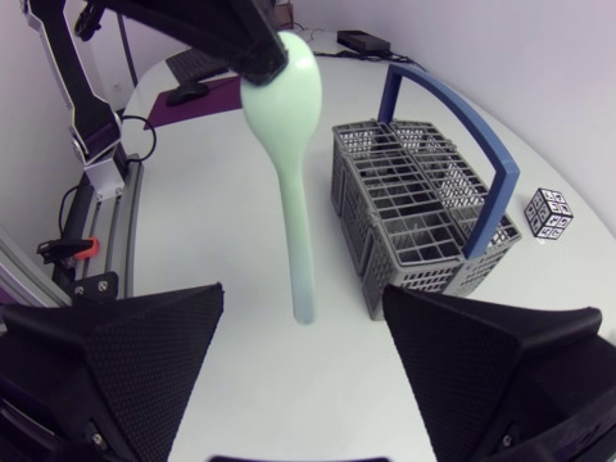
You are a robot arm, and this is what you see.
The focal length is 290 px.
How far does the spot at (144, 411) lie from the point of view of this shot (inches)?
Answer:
~2.1 inches.
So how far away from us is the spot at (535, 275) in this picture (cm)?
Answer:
~33.6 centimetres.
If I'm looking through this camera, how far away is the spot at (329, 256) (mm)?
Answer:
~371 millimetres.
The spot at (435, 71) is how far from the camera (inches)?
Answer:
~32.1 inches.
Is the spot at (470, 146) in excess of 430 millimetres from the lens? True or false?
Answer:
True.
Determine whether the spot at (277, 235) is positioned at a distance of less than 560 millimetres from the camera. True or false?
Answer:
True.
